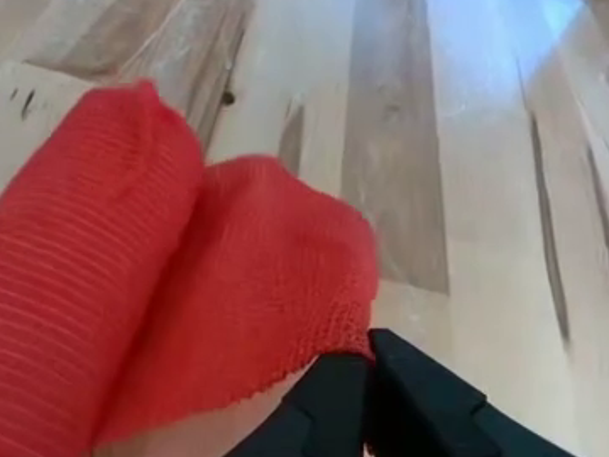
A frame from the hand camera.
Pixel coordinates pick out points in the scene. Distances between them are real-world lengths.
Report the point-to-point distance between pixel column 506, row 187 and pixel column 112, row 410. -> Roughly 19 centimeters
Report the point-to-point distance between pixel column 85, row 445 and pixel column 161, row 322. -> Roughly 3 centimeters
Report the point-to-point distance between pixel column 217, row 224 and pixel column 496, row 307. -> Roughly 11 centimeters
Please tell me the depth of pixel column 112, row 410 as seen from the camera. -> Roughly 12 centimeters
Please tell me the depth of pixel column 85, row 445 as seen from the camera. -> Roughly 11 centimeters
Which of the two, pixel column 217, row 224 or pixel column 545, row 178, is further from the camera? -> Pixel column 545, row 178
